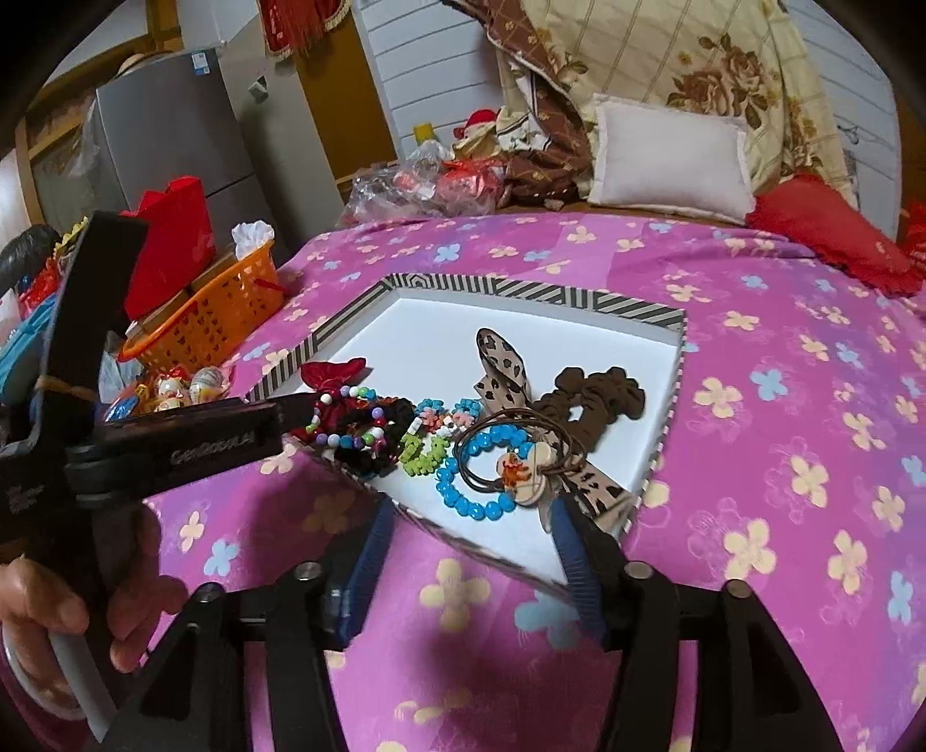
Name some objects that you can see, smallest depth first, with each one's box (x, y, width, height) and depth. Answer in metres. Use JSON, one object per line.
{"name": "brown cord bracelet", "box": [453, 408, 134, 85], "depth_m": 0.192}
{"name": "brown scrunchie", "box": [532, 367, 113, 85], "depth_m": 0.206}
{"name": "colorful bead bracelet", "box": [436, 425, 97, 96], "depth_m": 0.214}
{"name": "leopard print hair tie", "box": [474, 328, 170, 204], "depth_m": 0.223}
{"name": "colorful bead bracelet", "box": [399, 433, 51, 44], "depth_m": 0.232}
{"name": "colorful bead bracelet", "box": [307, 406, 80, 46], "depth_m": 0.247}
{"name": "white shallow box", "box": [248, 274, 437, 320], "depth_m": 0.357}
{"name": "orange plastic basket", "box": [118, 241, 166, 133], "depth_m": 0.450}
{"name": "white pillow", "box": [588, 94, 167, 130], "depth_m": 0.578}

